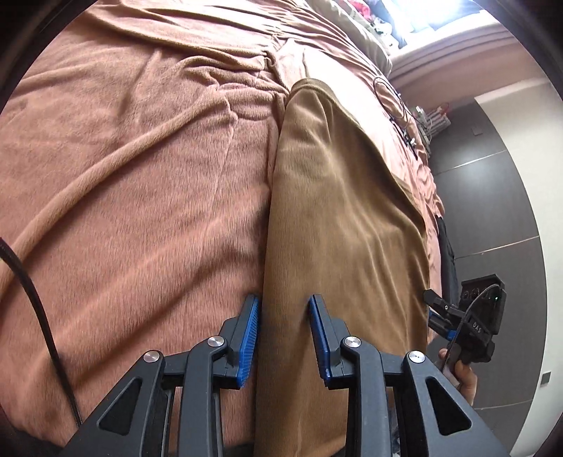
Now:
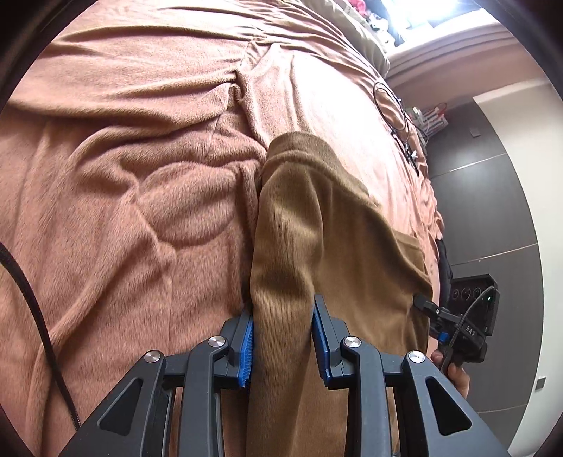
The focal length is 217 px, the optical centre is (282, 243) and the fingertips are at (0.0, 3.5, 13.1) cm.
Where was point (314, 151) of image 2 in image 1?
[320, 86]
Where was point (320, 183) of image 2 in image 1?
[324, 102]
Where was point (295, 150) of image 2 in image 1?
[308, 84]
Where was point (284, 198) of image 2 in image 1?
[301, 104]
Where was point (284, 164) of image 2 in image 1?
[301, 90]
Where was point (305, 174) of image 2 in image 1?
[314, 94]
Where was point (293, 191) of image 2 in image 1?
[307, 101]
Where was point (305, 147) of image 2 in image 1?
[313, 83]
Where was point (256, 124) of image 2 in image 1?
[282, 79]
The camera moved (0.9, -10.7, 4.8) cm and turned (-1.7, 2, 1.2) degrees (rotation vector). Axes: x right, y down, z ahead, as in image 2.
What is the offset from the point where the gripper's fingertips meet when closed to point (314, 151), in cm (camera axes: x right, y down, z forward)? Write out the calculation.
Match in image 1: (320, 86)
Lens distortion: too large to triangulate
Estimated depth ~ 12.6 cm
Right of the camera ~ 2.0 cm
Down from the camera ~ -5.8 cm
Offset = (right, down, depth) - fingertips = (2.0, -5.8, 12.6) - (0.0, 3.5, 13.1) = (2.0, -9.3, -0.5) cm
Between the fingers? no
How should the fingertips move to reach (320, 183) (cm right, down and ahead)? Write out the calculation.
Match in image 1: (324, 102)
Lens distortion: too large to triangulate
Estimated depth ~ 12.3 cm
Right of the camera = (x - centre x) * depth / focal length = (320 - 282) * 12.3 / 217 = 2.2 cm
Down from the camera = (y - centre y) * depth / focal length = (183 - 243) * 12.3 / 217 = -3.4 cm
Offset = (right, down, depth) - fingertips = (2.2, -3.4, 12.3) - (0.0, 3.5, 13.1) = (2.2, -6.9, -0.8) cm
Between the fingers? no
